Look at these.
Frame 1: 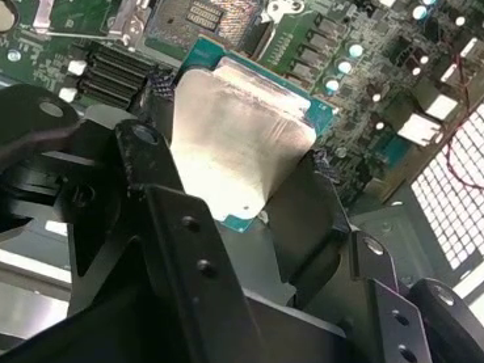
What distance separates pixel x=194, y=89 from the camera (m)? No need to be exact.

0.14

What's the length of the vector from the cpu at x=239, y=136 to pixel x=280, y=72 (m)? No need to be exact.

0.20

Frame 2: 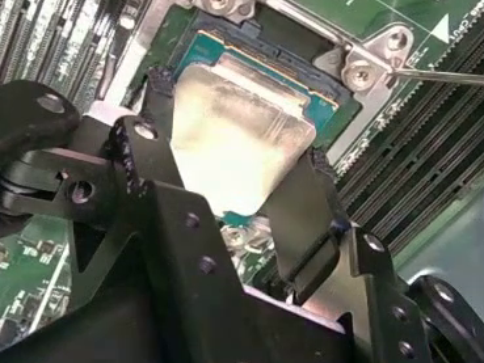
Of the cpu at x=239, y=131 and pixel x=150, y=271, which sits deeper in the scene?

cpu at x=239, y=131

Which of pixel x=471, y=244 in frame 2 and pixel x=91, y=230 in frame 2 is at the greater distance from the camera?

pixel x=471, y=244 in frame 2

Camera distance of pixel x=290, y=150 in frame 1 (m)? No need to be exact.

0.15

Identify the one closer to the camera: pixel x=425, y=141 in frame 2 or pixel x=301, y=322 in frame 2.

pixel x=301, y=322 in frame 2

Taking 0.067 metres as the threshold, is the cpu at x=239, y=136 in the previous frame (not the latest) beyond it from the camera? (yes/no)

yes

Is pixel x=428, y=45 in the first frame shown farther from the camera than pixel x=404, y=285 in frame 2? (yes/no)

yes

